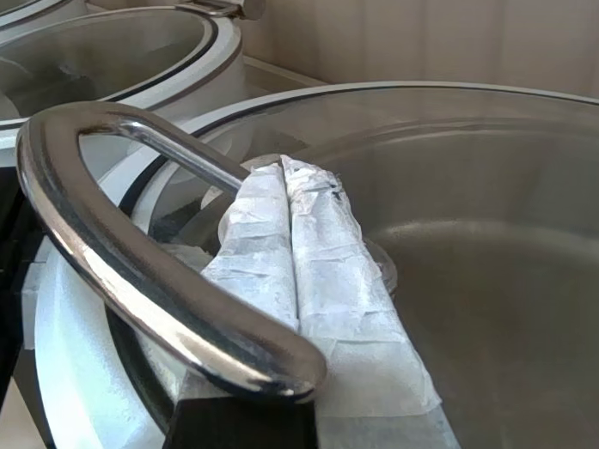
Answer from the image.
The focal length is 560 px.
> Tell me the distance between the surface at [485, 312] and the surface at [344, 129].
Approximately 12.0 centimeters.
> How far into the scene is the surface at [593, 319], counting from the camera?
It's roughly 28.5 centimeters from the lens.
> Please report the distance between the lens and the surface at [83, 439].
The surface at [83, 439] sits about 12.0 centimeters away.
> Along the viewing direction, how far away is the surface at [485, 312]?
It's 29.3 centimeters away.
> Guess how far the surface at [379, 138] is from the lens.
31.4 centimeters.
